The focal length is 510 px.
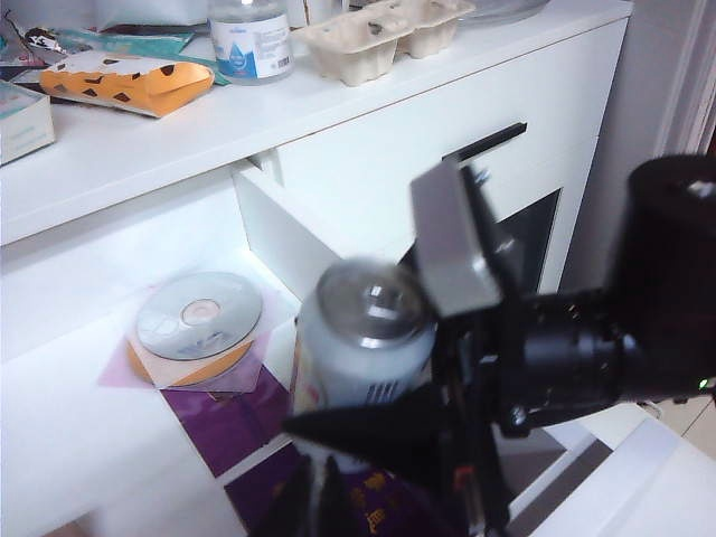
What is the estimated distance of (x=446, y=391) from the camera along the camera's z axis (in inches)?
8.65

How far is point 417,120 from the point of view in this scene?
59.6 centimetres

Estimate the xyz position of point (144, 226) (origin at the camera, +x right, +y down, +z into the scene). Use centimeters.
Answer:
(-21.7, -4.2, 49.7)

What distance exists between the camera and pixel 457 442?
8.13 inches

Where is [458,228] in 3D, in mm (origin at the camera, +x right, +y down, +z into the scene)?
(32, -14, 178)

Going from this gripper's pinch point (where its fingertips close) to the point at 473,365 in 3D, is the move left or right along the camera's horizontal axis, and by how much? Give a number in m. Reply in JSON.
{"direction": "right", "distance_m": 0.055}

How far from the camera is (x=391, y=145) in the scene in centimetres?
58.9

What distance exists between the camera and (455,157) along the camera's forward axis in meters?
0.66

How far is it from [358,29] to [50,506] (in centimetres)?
52.8

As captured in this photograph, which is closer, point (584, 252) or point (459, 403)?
point (459, 403)

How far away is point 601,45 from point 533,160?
0.616 feet

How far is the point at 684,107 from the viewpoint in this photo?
0.78 m

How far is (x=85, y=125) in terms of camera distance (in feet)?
1.66

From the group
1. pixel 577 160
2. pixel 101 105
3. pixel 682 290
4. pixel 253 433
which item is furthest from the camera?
pixel 577 160

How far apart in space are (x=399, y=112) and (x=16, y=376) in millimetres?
464

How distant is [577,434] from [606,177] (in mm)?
781

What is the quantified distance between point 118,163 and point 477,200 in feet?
1.20

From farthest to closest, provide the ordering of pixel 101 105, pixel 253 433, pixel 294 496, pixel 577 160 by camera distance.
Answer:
pixel 577 160 → pixel 101 105 → pixel 253 433 → pixel 294 496

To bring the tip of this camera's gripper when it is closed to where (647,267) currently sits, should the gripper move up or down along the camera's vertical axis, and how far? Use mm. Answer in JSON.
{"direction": "up", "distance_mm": 39}

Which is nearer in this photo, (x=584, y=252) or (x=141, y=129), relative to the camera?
(x=141, y=129)

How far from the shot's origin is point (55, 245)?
17.78 inches

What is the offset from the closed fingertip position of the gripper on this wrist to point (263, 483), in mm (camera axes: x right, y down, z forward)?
(-67, 120, 280)

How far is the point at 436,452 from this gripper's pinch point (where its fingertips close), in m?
0.13

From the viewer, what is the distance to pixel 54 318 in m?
0.48

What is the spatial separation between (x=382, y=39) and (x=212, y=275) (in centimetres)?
30.4

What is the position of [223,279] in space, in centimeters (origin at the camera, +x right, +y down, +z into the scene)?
(-15.5, 1.0, 54.5)

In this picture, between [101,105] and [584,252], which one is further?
[584,252]
